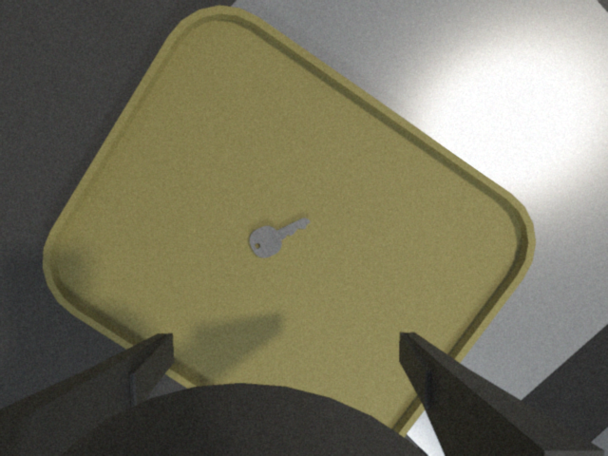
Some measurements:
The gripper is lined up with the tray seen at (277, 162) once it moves 1.1 cm to the left and 8.6 cm up.
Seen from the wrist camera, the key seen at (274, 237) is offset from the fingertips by 1.4 cm to the left.
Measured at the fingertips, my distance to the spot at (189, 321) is 13.1 cm.
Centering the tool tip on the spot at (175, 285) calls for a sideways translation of 8.5 cm to the left.
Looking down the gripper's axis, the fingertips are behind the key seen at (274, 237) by 10.0 cm.
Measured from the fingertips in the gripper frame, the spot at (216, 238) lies 5.5 cm to the left, 3.4 cm up and 10.4 cm forward.
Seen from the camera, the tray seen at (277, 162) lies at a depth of 25.1 cm.
